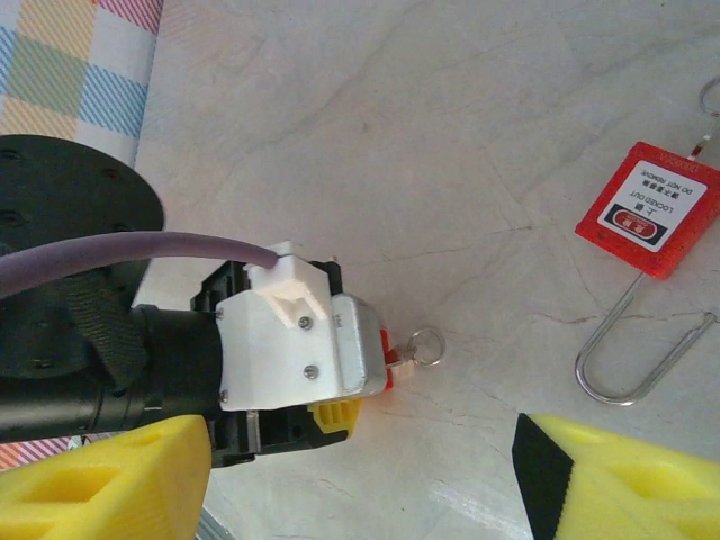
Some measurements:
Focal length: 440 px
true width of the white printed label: 3 centimetres
